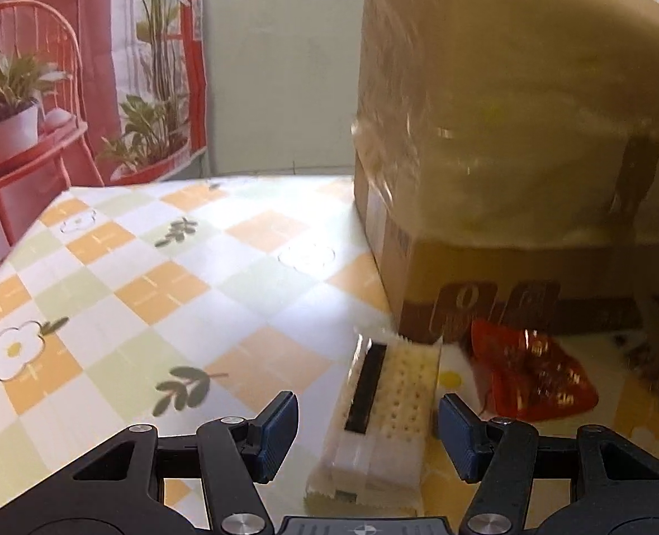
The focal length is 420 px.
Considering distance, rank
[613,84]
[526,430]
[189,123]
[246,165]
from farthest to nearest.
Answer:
[246,165] > [189,123] > [613,84] > [526,430]

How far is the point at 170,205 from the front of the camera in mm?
396

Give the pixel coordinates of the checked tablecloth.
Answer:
(110, 283)

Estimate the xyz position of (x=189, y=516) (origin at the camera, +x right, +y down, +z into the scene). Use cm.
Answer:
(-6.8, 11.3, 16.1)

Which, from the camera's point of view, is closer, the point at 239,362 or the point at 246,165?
the point at 239,362

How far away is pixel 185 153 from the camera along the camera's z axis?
1250 millimetres

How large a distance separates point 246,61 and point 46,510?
5.173 ft

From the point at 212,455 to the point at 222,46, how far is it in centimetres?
156.2

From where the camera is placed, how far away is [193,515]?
0.531 ft

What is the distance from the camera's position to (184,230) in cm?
35.6

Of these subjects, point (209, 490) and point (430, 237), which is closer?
point (209, 490)

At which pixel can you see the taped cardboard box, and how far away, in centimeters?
(541, 149), 17.0 centimeters

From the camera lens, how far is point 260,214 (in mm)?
381

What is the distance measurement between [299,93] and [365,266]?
1.352 meters

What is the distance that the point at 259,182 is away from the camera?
17.14 inches

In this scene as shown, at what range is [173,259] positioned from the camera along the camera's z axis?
1.050 feet

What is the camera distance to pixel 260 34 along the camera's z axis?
1.335 m

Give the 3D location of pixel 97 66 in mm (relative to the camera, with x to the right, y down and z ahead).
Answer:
(-569, -494, 817)

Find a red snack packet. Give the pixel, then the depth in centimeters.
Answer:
[533, 377], 22.1 centimeters

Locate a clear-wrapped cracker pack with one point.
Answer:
[382,420]

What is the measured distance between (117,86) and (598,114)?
3.545 feet
